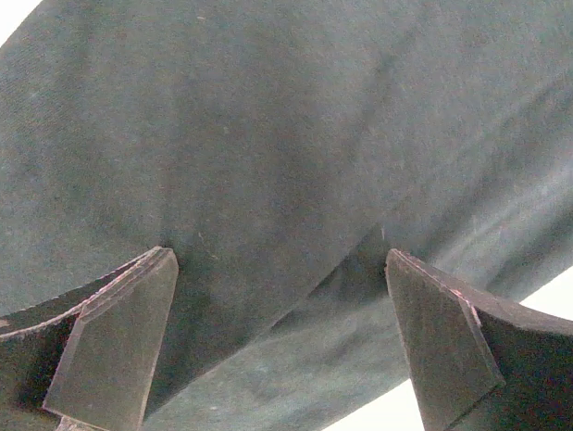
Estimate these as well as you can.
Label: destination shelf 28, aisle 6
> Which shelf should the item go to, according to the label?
It should go to shelf 28.
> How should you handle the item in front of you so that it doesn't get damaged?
Pinch it gently and lift it slowly so it doesn't stretch or snag.
> Depth to the large plain black cloth t-shirt at (x=288, y=132), please.
13.6 centimeters
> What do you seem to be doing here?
I seem to be reaching down to grasp or arrange a piece of dark cloth.
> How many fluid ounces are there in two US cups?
There are 16 US fluid ounces in two US cups.
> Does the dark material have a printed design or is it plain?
Plain, with soft folds
